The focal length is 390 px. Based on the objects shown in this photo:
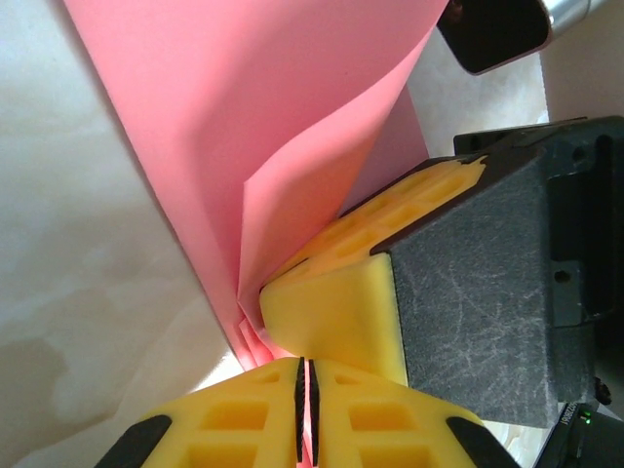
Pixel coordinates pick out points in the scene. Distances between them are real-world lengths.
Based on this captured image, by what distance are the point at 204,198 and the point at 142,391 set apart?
47mm

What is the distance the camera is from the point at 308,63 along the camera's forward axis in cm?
10.5

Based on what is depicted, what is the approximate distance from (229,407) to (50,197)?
0.051 metres

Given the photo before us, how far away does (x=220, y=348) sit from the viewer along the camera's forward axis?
10.0 cm

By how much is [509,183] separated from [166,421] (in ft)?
0.241

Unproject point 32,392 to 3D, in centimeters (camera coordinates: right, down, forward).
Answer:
(-5.2, 3.0, 7.3)

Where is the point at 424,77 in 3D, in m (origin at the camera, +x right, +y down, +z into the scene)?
(0.046, -0.062, 0.147)

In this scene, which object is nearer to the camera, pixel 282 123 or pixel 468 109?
pixel 282 123

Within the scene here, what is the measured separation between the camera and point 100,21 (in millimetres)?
72

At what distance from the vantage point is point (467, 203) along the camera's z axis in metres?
0.072

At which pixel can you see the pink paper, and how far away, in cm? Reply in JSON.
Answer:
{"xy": [243, 117], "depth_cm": 9.6}

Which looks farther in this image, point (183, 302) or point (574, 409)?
point (574, 409)

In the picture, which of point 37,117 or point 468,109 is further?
point 468,109

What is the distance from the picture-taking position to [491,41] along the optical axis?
0.321 feet

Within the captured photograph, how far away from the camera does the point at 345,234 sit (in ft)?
0.323

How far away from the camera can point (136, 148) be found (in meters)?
0.080

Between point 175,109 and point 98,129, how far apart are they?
0.66 inches

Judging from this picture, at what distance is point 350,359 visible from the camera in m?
0.082
